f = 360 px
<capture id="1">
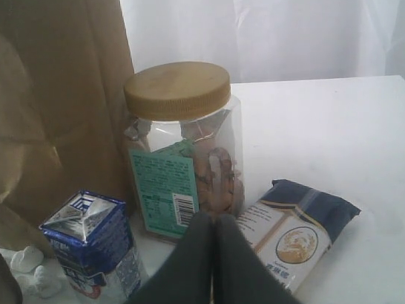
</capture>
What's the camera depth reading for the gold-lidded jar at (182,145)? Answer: 322 millimetres
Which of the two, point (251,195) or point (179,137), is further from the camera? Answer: point (251,195)
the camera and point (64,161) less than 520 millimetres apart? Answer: yes
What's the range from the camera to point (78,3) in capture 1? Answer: 297 millimetres
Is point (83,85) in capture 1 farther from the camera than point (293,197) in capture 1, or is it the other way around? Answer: point (293,197) in capture 1
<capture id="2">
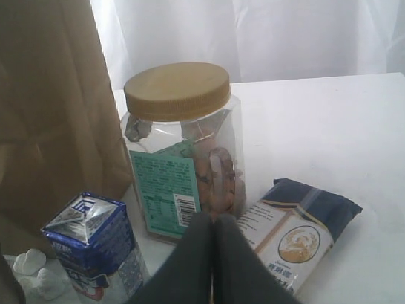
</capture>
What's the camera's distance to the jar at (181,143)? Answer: 322 millimetres
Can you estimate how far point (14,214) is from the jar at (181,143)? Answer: 189 millimetres
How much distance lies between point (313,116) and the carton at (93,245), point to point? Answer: 443 millimetres
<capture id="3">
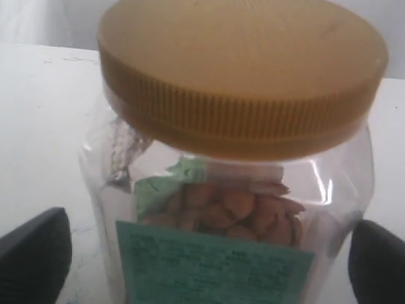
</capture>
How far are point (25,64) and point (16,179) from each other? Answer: 200 millimetres
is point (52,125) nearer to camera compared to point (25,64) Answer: yes
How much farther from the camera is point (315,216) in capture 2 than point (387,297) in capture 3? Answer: 270 millimetres
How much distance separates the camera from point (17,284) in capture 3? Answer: 76 millimetres
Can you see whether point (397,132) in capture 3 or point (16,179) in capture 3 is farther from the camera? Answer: point (397,132) in capture 3
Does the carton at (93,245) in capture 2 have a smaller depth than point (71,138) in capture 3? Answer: yes
